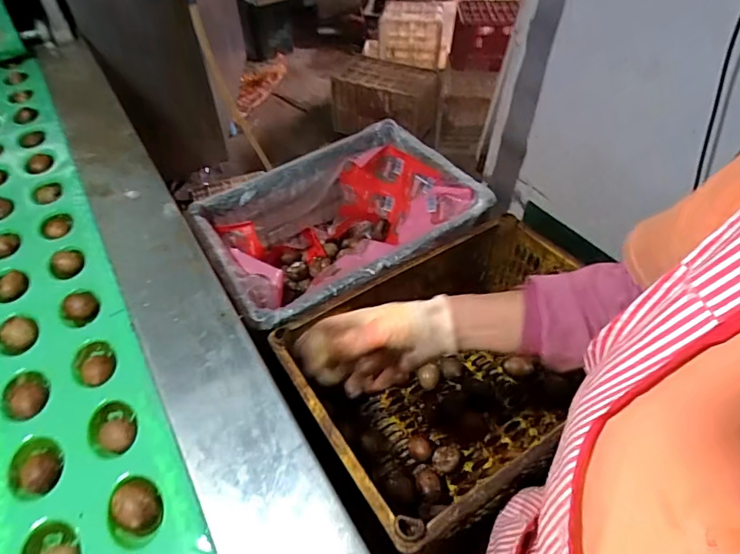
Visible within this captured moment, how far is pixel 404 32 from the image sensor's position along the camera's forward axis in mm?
2461

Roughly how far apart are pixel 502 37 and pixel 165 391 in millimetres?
2371

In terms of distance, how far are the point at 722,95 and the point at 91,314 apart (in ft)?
3.87

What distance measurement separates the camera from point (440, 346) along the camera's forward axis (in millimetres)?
464

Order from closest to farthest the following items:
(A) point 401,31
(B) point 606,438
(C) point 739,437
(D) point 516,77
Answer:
(C) point 739,437, (B) point 606,438, (D) point 516,77, (A) point 401,31

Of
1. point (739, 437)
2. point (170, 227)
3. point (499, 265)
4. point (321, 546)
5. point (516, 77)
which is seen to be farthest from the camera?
point (516, 77)

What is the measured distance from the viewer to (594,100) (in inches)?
52.75

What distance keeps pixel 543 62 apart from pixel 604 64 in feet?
0.51

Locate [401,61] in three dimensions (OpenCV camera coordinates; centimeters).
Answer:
(17.0, -119.8, 256.7)

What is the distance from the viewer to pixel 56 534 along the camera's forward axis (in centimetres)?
44.9

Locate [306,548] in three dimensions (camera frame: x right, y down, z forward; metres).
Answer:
(-0.059, 0.247, 0.415)

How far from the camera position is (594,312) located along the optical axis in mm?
428

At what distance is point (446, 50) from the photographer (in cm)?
227.5

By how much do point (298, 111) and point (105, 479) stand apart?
250.8 cm

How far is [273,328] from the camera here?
62.9cm

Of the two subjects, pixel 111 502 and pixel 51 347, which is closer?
pixel 111 502

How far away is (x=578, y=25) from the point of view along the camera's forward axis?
1.18m

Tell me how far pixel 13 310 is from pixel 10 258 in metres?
0.12

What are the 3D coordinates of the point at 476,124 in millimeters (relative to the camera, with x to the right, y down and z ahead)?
(546, -792, 2419)

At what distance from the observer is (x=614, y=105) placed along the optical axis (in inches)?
53.40

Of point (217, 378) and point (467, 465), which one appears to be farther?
point (467, 465)

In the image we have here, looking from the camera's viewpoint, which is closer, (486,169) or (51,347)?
(51,347)

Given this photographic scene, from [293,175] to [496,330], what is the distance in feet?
1.74
